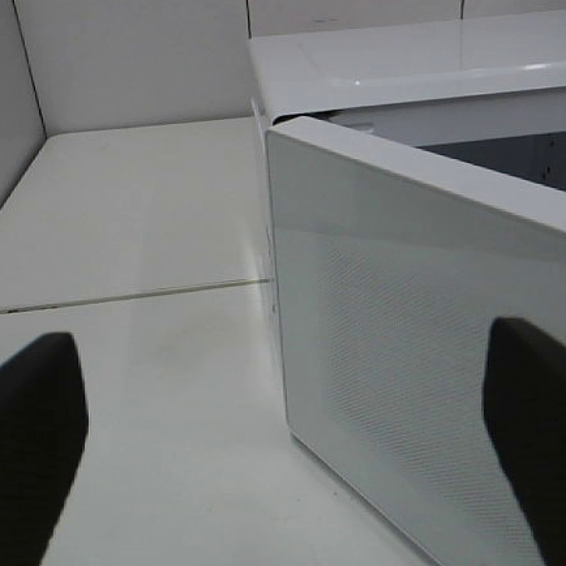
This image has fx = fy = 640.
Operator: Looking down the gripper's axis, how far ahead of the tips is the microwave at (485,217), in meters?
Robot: Measured along the approach axis, the fingertips are short of the microwave at (485,217) by 0.159 m.
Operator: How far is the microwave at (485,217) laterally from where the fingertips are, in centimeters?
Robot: Laterally, the microwave at (485,217) lies away from the gripper tips by 8.9 cm to the right.
